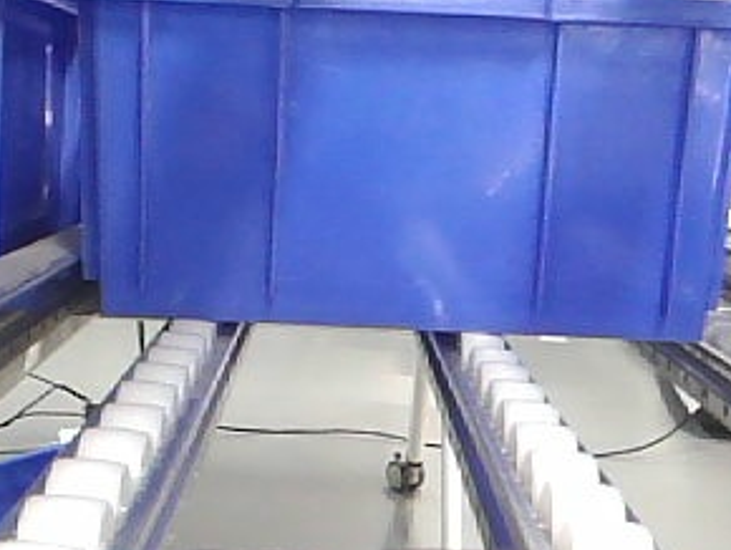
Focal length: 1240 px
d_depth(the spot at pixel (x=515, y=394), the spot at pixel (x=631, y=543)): 7.5 inches
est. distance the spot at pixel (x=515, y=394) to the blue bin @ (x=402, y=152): 5.4 inches
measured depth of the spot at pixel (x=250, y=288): 25.0 inches
